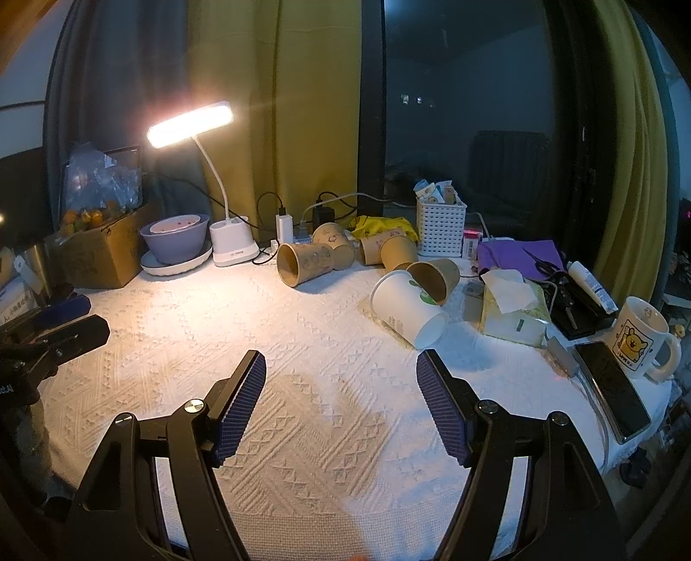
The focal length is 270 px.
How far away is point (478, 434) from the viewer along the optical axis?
0.063m

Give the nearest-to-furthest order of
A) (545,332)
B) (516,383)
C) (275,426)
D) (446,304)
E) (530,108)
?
(275,426) < (516,383) < (545,332) < (446,304) < (530,108)

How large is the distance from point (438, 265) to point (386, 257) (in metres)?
0.124

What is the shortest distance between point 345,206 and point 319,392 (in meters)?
0.447

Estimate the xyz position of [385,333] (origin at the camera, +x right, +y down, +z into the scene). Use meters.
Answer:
(0.056, 0.066, 0.334)

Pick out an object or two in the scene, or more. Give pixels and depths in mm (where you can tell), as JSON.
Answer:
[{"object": "brown cup", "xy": [304, 263], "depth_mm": 423}, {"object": "tissue box", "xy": [513, 311], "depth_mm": 273}, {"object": "lit desk lamp", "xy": [189, 123], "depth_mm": 326}, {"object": "purple bowl", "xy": [174, 237], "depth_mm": 446}, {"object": "white tablecloth", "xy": [302, 388], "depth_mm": 257}, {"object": "mug", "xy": [638, 340]}]

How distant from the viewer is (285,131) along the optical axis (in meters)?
0.486

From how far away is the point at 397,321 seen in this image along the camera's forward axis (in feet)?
0.992

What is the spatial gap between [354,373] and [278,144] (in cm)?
47.5

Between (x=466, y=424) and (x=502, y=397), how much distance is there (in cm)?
22.0

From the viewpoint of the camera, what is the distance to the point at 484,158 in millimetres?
645

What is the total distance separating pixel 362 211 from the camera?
2.069ft

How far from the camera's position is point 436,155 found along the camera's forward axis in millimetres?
617

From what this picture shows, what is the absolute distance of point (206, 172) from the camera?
498 mm

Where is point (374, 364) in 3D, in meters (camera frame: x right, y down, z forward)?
(0.036, 0.092, 0.286)

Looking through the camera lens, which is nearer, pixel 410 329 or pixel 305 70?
pixel 410 329

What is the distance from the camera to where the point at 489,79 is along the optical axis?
0.530 m

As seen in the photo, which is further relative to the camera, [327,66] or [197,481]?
[327,66]
